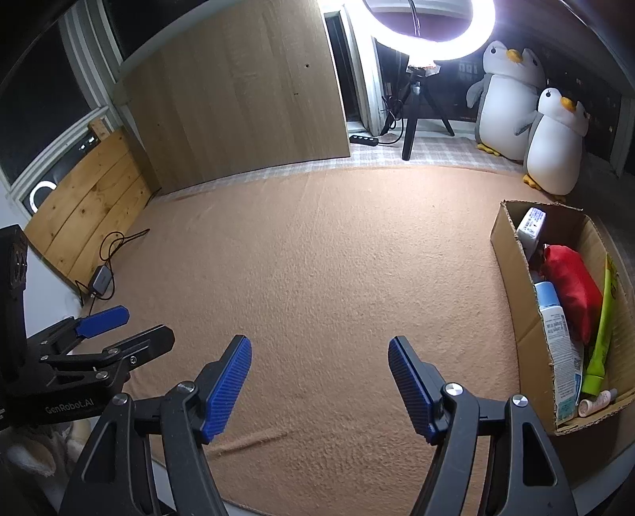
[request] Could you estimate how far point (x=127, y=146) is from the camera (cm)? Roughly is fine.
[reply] Approx. 50 cm.
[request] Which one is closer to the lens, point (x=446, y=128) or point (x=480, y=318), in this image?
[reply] Point (x=480, y=318).
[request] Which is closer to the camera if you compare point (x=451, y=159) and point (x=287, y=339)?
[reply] Point (x=287, y=339).
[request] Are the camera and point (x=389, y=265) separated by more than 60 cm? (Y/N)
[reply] N.
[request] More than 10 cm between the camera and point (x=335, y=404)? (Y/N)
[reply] Y.
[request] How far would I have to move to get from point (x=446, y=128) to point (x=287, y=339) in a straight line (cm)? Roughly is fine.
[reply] Approx. 56 cm.
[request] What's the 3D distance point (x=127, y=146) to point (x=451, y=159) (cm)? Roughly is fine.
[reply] Approx. 87 cm.
